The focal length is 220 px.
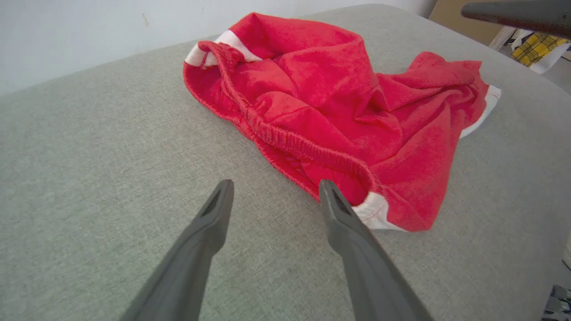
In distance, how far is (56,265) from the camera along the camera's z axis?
4.66 inches

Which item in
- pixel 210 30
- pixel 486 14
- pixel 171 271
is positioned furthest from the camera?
pixel 210 30

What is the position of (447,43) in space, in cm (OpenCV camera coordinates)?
(28.7, -22.7, 37.3)

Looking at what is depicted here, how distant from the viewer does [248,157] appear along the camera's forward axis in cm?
17.5

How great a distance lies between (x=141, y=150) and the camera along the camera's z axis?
17.0cm

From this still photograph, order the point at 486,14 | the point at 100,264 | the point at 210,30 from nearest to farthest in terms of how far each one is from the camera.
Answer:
the point at 100,264 → the point at 486,14 → the point at 210,30

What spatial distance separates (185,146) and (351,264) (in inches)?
6.08

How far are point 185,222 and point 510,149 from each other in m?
0.323

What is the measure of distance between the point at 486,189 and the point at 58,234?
328 mm

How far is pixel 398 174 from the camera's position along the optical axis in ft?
0.522

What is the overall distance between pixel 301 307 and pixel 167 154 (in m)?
0.145

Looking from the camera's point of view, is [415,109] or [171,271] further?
[415,109]

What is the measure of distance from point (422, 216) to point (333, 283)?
0.246 ft

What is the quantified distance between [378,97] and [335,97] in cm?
3.9

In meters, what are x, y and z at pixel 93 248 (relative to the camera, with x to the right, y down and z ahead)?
(-0.115, 0.047, 0.126)

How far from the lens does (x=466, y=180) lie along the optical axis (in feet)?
0.629

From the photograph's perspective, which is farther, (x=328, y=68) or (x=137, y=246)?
(x=328, y=68)

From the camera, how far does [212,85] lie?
0.658ft

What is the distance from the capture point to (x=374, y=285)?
0.060 metres

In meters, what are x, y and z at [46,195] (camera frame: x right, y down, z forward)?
(-0.165, 0.017, 0.142)

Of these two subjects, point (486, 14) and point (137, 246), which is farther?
point (486, 14)

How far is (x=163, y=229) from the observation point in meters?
0.137

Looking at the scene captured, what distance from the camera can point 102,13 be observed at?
324mm
